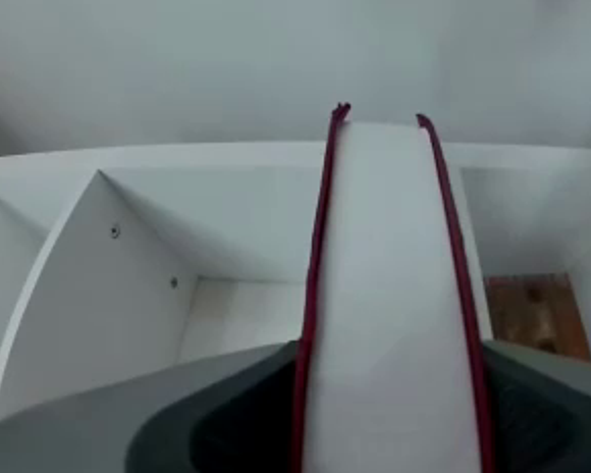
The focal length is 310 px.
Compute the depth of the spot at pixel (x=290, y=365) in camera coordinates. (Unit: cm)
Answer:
10.7 centimeters
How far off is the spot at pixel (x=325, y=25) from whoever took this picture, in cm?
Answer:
44.4 centimeters
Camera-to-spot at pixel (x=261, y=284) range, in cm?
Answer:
47.4 centimeters
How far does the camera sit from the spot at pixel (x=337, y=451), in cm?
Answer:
8.9 centimeters
